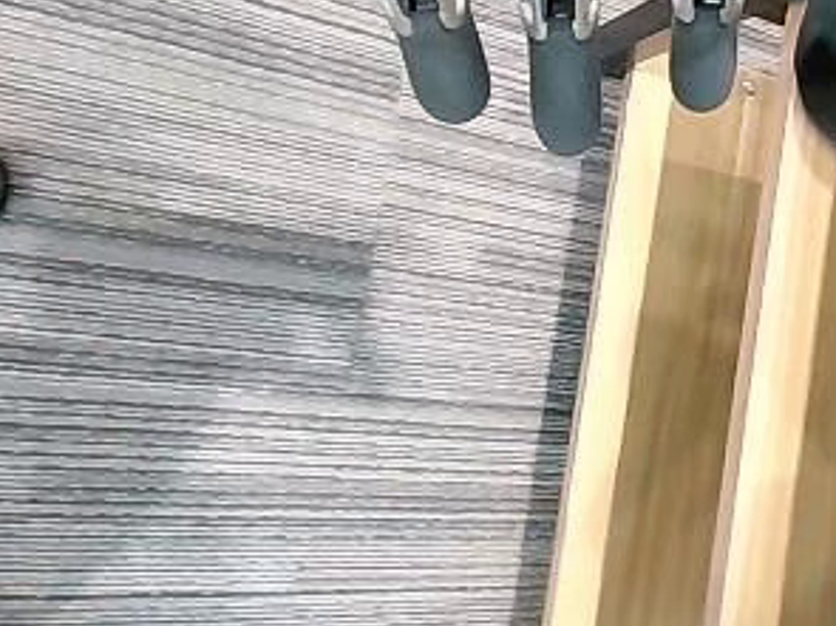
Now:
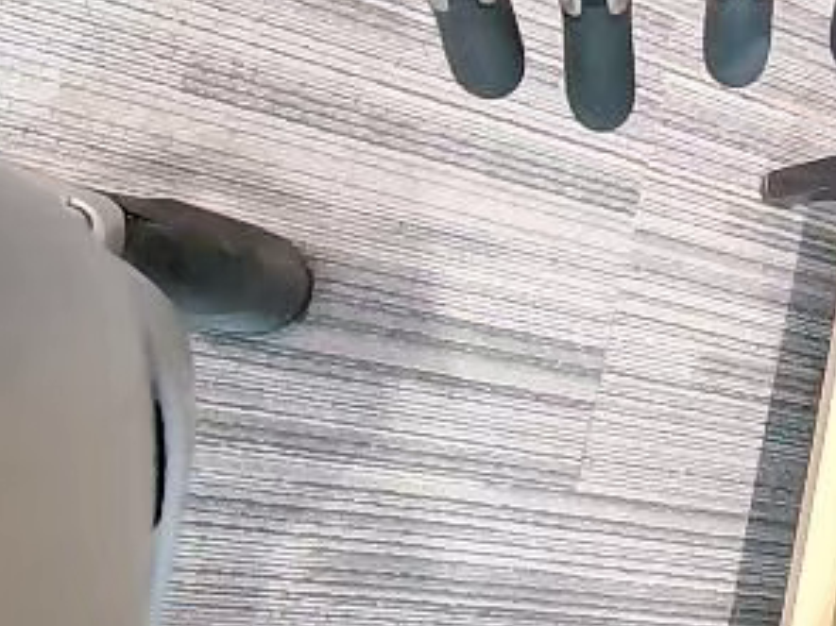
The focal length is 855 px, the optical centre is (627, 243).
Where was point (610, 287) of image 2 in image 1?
[373, 178]
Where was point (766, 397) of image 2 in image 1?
[556, 288]
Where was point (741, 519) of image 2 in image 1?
[534, 412]
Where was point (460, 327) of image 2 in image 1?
[196, 224]
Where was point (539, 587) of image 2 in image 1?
[311, 493]
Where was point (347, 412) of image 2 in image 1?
[65, 319]
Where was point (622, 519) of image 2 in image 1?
[402, 419]
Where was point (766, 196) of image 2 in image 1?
hidden
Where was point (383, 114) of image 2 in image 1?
out of view
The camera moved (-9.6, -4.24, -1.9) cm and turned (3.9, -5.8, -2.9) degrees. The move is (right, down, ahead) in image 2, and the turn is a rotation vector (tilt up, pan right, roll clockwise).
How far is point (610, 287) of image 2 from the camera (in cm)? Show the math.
Match in image 1: (373, 178)
Lens distortion: small
Without the rotation = (373, 178) rotated by (-3.9, 5.8, 2.9) degrees = (467, 227)
Shift in x = 467 - 610 = -143 px
Pixels from centre = 467 - 627 = -160 px
Depth = (focal length * move right - pixels from centre * move ahead) / shift = (855 * (-9.6) - (-160) * (-1.9)) / (-143) = (-8208 - 304) / (-143) = -8512 / (-143) = 59.5 cm
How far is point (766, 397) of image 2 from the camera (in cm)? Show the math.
Match in image 1: (556, 288)
Lens distortion: small
Without the rotation = (556, 288) rotated by (-3.9, 5.8, 2.9) degrees = (639, 345)
Shift in x = 639 - 766 = -127 px
Pixels from centre = 639 - 627 = 12 px
Depth = (focal length * move right - pixels from centre * move ahead) / shift = (855 * (-9.6) - 12 * (-1.9)) / (-127) = (-8208 - (-22.8)) / (-127) = -8185.2 / (-127) = 64.5 cm
